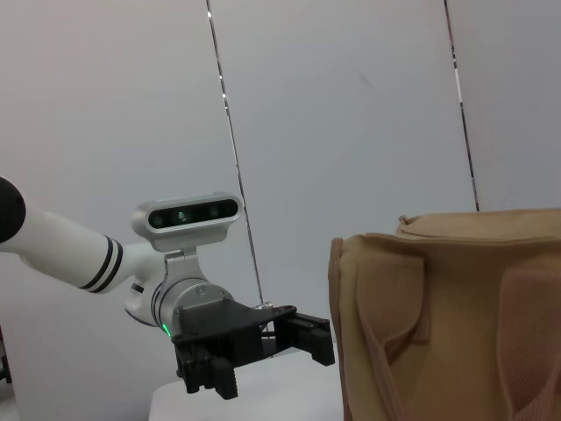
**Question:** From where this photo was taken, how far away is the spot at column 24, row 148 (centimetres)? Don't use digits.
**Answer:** Eighty centimetres

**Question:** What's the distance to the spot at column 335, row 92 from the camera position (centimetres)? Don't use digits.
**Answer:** Eighty-nine centimetres

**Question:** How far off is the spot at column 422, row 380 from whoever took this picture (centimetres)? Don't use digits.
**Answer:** Thirty-seven centimetres

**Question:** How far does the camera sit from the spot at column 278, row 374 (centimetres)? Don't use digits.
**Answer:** Seventy-nine centimetres

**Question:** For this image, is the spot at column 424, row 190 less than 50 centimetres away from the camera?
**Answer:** No

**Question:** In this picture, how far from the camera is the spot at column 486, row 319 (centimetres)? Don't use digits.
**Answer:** Thirty-four centimetres

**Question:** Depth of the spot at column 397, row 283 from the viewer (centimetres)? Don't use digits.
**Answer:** Thirty-nine centimetres

